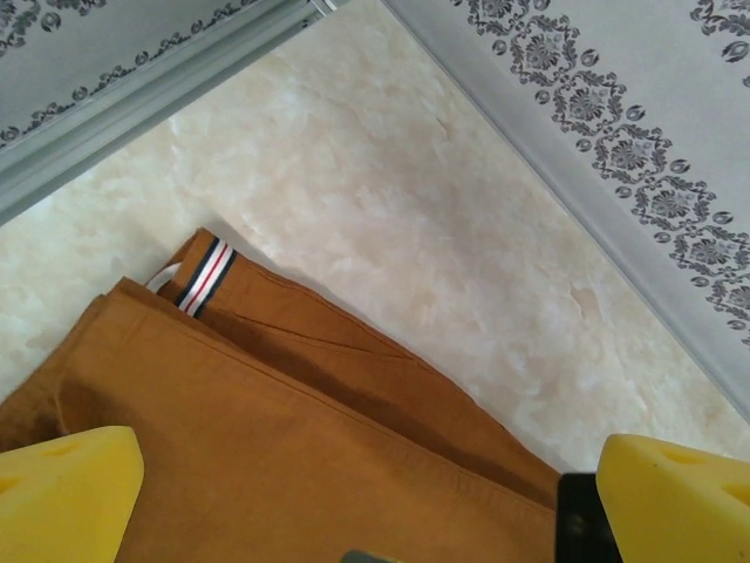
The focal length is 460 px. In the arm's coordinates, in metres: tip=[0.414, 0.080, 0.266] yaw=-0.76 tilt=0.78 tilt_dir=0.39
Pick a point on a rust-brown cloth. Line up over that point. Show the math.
Rust-brown cloth: at (300, 440)
Going straight down, the gripper lands at: (237, 416)
Offset right in the picture ≈ 0.043 m
Offset up in the picture ≈ -0.017 m
Picture right, in the arm's axes = (cos(yaw), sin(yaw)) = (cos(-0.76), sin(-0.76)) = (0.725, -0.689)
Picture up, in the arm's axes = (-sin(yaw), cos(yaw)) = (0.689, 0.725)
Move = offset right × picture right + offset up × picture up = 0.043 × (0.725, -0.689) + (-0.017) × (0.689, 0.725) = (0.019, -0.042) m
Target = tip + move = (0.414, 0.080) + (0.019, -0.042) = (0.433, 0.038) m
Length of the move = √(0.019² + (-0.042)²) = 0.046 m
Lined up before moving (within 0.02 m)? 0.046 ≥ 0.02, so no
